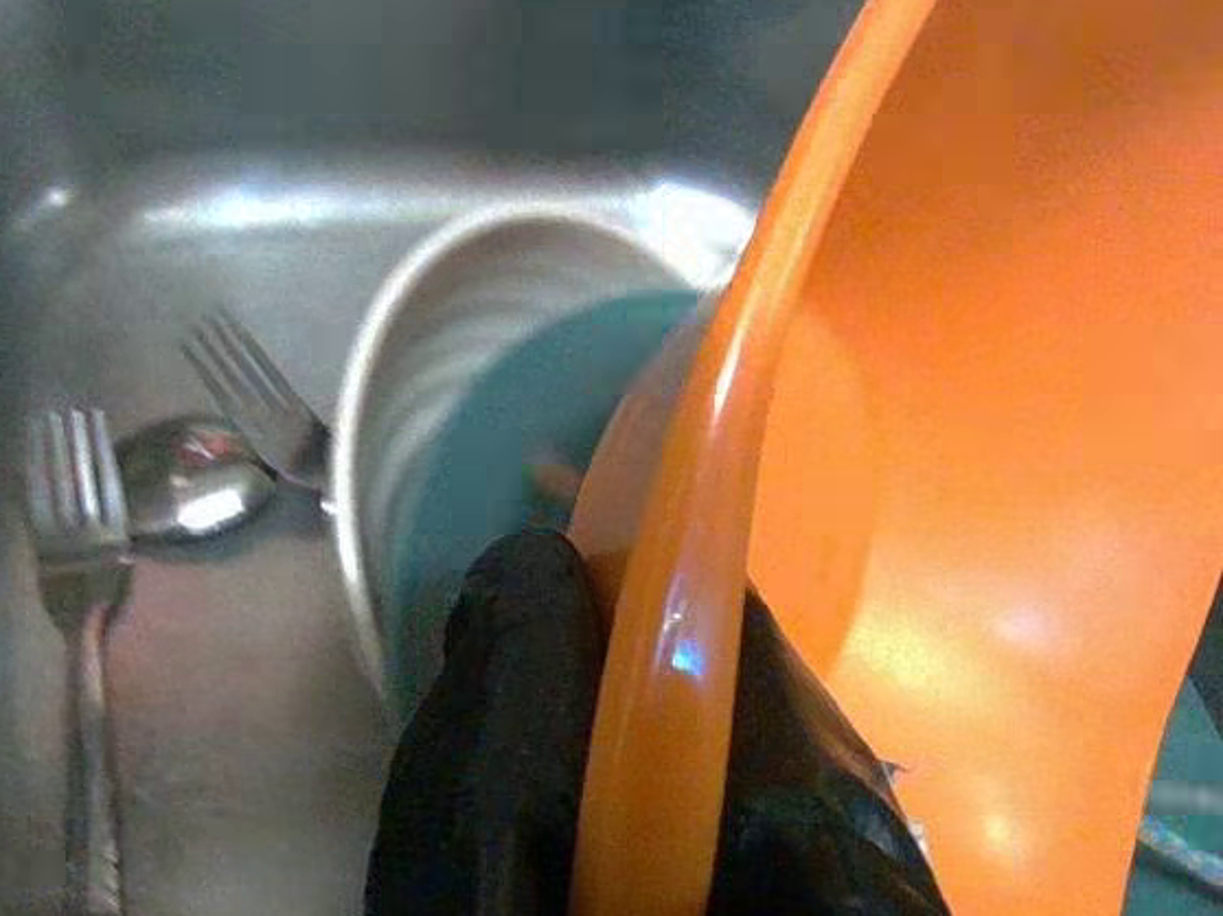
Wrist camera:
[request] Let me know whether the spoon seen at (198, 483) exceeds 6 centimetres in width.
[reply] no
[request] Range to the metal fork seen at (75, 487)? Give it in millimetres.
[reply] 220 millimetres
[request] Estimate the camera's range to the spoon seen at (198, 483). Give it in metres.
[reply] 0.231 metres
